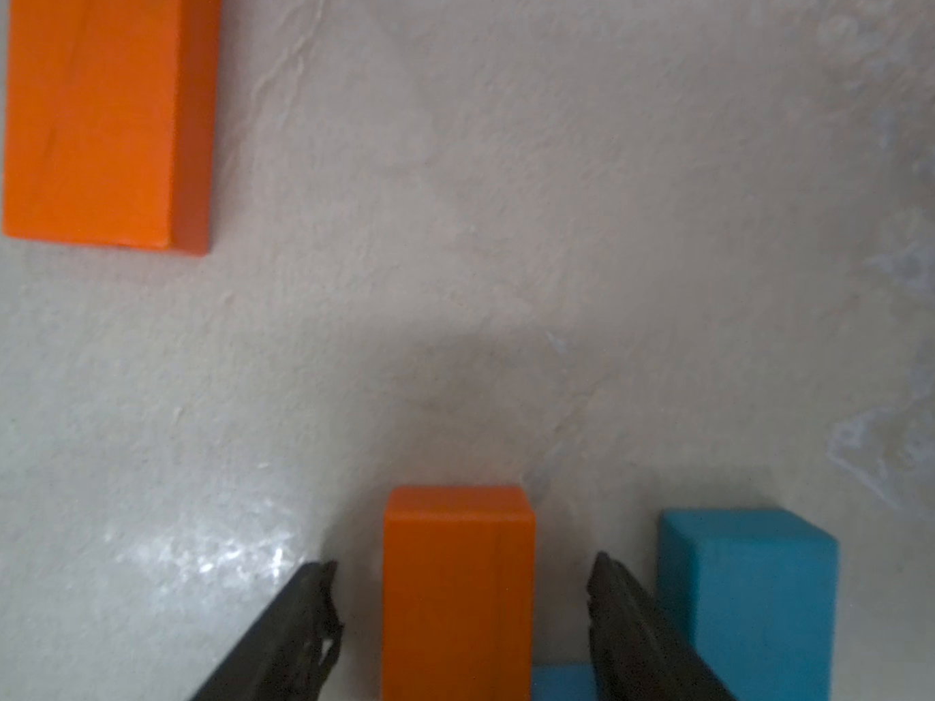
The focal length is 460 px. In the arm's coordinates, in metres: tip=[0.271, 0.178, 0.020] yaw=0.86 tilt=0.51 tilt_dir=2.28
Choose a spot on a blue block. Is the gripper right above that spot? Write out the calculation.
Blue block: at (747, 564)
Going straight down, the gripper lands at: (464, 600)
Gap right in the image ≈ 0.054 m
Gap up in the image ≈ 0.009 m
Image right, in the arm's axes = (cos(yaw), sin(yaw)) = (cos(0.86), sin(0.86)) = (0.652, 0.758)
Image up, in the arm's axes = (-sin(yaw), cos(yaw)) = (-0.758, 0.652)
Move = gap right × image right + gap up × image up = 0.054 × (0.652, 0.758) + 0.009 × (-0.758, 0.652) = (0.028, 0.047) m
Goal = tip + move = (0.271, 0.178) + (0.028, 0.047) = (0.299, 0.225) m
Length of the move = √(0.028² + 0.047²) = 0.055 m
Lined up (within 0.02 m)? 0.055 ≥ 0.02, so no
